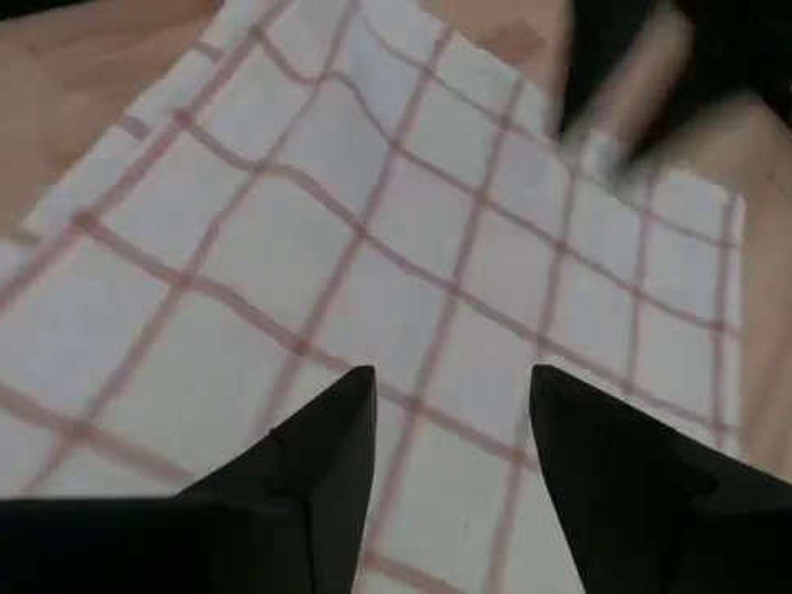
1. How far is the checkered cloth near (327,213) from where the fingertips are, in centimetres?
17.6 centimetres
